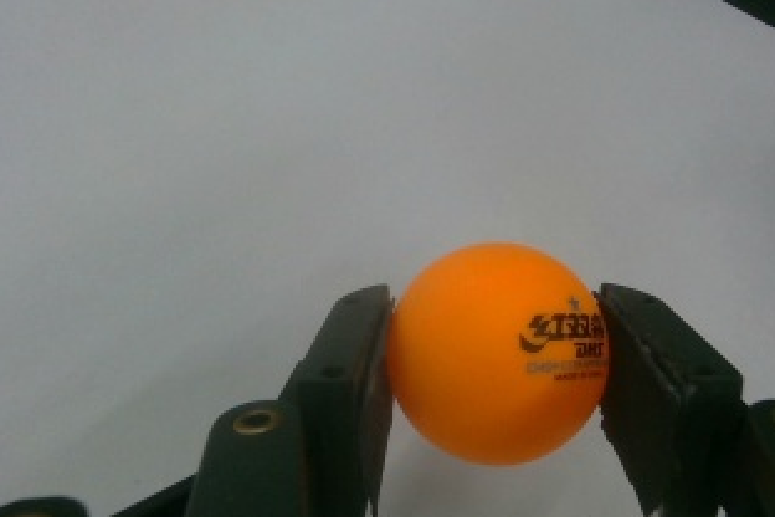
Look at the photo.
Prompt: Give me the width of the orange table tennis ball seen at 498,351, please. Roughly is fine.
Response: 3 centimetres

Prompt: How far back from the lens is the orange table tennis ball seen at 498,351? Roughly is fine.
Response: 7 centimetres

